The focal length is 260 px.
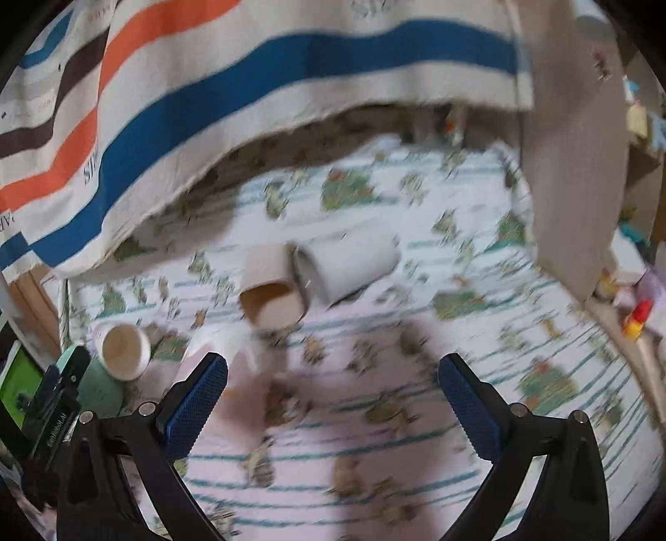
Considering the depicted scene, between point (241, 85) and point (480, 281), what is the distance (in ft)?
1.349

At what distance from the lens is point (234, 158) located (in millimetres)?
420

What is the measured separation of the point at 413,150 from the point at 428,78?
126mm

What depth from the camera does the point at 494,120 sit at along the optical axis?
315 mm

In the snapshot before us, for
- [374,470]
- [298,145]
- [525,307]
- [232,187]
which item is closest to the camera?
[374,470]

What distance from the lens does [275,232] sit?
36.1cm

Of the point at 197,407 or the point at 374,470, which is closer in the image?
the point at 197,407

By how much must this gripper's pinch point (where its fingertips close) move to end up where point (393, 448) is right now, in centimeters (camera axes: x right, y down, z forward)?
(4.8, 9.9, 4.2)

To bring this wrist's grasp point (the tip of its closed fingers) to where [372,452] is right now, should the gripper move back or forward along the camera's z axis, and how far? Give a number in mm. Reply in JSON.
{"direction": "forward", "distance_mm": 42}

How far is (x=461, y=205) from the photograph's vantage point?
352 mm

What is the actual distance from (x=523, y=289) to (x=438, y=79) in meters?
0.295

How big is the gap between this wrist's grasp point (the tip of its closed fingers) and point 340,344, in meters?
0.149

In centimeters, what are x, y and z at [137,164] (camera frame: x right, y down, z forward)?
(-21.1, -12.6, 19.6)

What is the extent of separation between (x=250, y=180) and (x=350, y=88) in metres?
0.191

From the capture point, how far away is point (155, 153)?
197mm

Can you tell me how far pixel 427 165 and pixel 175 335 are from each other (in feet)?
1.468

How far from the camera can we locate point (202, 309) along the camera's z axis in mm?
366

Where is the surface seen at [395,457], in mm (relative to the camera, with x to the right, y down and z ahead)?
(50, 141, 164)

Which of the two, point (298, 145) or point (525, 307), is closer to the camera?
point (525, 307)

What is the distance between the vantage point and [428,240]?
1.219 ft

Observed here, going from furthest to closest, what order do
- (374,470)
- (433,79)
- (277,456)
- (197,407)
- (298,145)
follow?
1. (298,145)
2. (433,79)
3. (277,456)
4. (374,470)
5. (197,407)

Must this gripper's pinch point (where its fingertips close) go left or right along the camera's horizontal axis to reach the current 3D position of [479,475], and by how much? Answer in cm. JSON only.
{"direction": "right", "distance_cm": 11.4}

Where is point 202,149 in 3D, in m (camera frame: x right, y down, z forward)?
(-0.149, -0.151, 0.237)

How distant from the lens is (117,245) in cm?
25.8

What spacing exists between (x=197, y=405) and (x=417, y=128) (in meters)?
0.404

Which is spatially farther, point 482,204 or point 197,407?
point 482,204

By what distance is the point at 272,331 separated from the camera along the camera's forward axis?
0.307m
